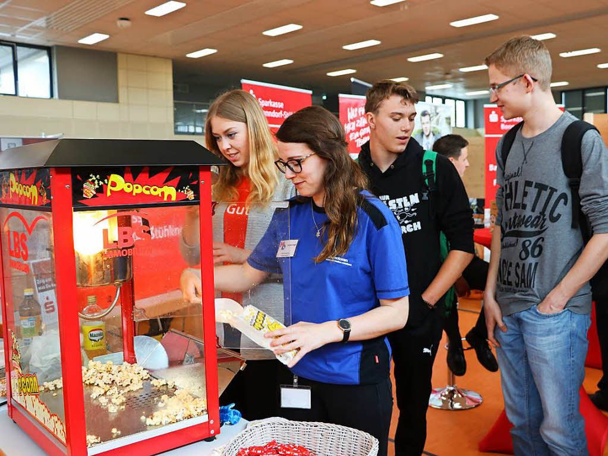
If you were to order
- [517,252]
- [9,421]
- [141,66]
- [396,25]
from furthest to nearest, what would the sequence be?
[141,66] → [396,25] → [517,252] → [9,421]

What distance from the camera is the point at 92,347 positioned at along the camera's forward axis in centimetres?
122

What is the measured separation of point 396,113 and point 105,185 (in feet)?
4.58

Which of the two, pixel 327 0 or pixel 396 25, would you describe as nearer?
pixel 327 0

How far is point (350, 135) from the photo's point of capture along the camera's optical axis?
5.78 meters

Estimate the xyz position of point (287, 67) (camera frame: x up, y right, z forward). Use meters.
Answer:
(3.72, -0.37, 13.28)

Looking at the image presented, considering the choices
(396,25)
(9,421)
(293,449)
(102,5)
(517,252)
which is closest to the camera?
(293,449)

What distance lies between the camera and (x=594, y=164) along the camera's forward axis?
169cm

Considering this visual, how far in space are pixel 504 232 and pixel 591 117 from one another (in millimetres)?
2530

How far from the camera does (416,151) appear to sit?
2273 mm

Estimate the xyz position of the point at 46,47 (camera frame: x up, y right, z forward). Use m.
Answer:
(3.37, -4.80, 10.67)

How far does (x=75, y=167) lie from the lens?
1.05 meters

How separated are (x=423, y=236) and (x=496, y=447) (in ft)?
4.37

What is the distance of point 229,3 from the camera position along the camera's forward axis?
8063 mm

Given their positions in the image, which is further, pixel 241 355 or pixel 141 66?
pixel 141 66

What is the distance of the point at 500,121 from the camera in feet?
20.0

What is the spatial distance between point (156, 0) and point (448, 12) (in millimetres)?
4359

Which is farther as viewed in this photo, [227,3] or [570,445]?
[227,3]

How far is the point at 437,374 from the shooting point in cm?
410

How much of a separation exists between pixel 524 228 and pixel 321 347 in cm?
83

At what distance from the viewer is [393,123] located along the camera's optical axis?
2224 millimetres

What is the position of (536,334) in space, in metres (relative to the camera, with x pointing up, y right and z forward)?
(-0.34, 0.75, 1.85)

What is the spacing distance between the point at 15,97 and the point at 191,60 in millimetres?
3572
